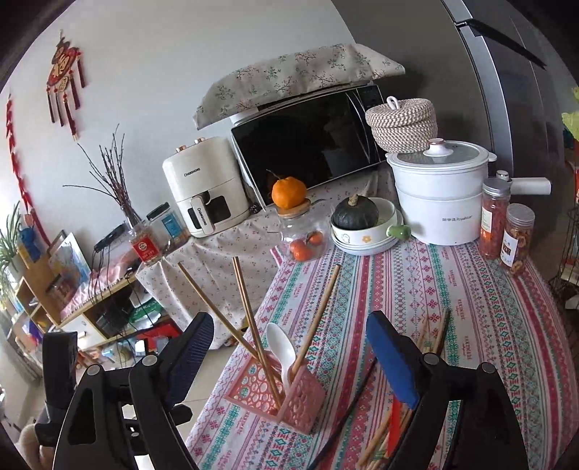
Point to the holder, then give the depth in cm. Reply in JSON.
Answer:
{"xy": [290, 396], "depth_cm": 18.1}

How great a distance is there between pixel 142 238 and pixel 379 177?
2.628 ft

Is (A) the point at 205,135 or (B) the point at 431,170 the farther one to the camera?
(A) the point at 205,135

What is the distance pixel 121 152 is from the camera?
669 millimetres

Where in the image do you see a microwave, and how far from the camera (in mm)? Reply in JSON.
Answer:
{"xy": [311, 148], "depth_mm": 550}

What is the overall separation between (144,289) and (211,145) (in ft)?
2.059

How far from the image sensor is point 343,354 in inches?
11.87

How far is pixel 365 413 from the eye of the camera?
0.699 feet

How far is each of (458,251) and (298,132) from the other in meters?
0.474

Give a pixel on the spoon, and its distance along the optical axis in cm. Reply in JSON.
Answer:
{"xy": [280, 347], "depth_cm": 21.5}

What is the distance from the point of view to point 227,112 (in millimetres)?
426

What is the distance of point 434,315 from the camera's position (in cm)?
28.4

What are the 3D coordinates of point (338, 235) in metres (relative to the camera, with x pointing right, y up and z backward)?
(0.101, 0.041, -0.467)

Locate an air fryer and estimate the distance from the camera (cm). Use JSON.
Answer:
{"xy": [203, 192], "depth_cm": 59.8}

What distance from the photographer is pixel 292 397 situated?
182 millimetres

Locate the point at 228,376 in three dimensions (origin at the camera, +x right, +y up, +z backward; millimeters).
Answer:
(-108, -210, -332)

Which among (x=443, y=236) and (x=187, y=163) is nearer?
(x=443, y=236)

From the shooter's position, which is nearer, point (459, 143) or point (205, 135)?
point (459, 143)

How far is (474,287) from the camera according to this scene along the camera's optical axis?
0.913 ft

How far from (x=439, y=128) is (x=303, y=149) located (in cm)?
45.9

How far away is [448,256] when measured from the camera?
359 mm
